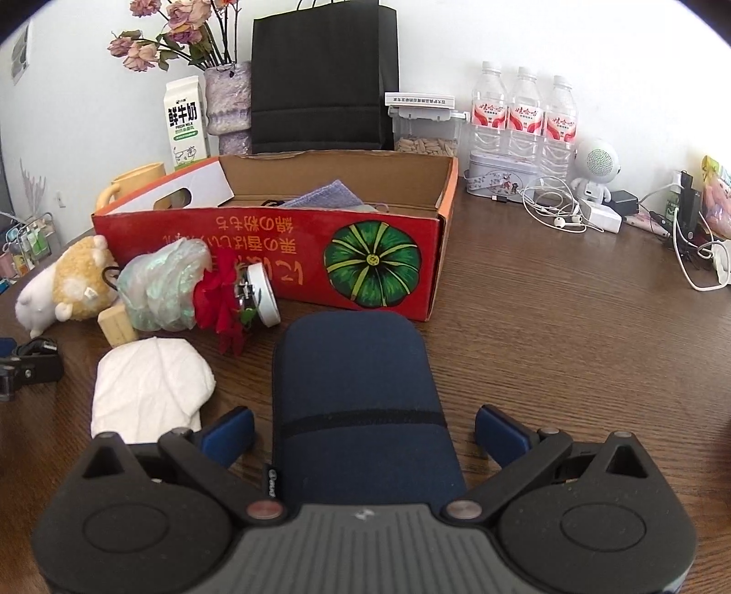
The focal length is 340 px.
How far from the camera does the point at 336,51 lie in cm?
40.2

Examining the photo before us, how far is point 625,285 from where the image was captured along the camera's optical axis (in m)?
0.27

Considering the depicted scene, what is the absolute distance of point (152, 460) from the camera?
0.242ft

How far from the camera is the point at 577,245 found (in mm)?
333

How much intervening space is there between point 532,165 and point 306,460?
0.49 metres

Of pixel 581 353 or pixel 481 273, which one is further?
pixel 481 273

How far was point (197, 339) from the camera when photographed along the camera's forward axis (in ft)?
0.66

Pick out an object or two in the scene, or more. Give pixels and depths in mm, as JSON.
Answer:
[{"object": "red box", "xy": [274, 242], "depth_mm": 205}, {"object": "navy pouch", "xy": [357, 393], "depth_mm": 128}]

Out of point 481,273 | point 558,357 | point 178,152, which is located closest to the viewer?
point 558,357

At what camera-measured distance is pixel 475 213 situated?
392mm

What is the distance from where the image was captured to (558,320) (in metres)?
0.22

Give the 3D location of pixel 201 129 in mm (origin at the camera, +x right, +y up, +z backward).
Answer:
(-320, 389, -517)

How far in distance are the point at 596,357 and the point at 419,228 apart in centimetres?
14.6

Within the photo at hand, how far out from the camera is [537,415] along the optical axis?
0.515 feet

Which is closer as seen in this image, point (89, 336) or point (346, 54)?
point (89, 336)

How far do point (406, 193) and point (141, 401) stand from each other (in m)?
0.35

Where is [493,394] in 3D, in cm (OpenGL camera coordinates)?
(6.7, -3.4, -17.0)

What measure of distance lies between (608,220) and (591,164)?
11.9 centimetres
